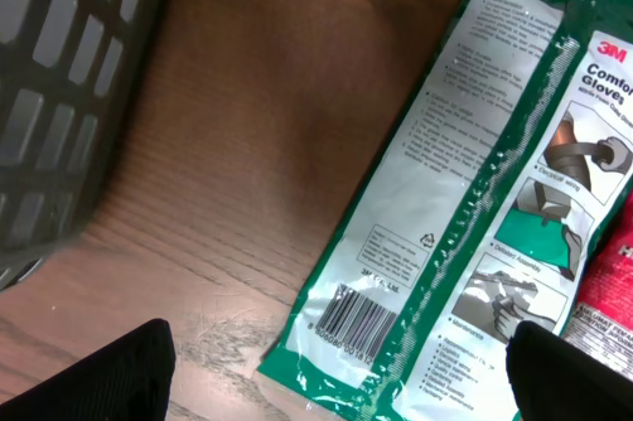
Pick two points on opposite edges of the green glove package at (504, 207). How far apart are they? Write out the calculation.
Real size ~ 12.6 cm
Edges: (386, 144), (589, 253)
Size in pixels = sqrt((589 - 386)**2 + (253 - 144)**2) = 230 px
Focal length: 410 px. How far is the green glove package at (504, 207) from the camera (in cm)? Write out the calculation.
Distance from the camera = focal length * real size / size in pixels = 410 * 12.6 / 230 = 22.5 cm
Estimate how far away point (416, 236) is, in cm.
22.4
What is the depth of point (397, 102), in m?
0.236
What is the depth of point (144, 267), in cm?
23.0
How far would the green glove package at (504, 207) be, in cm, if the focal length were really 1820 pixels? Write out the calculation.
Distance from the camera = focal length * real size / size in pixels = 1820 * 12.6 / 230 = 99.7 cm
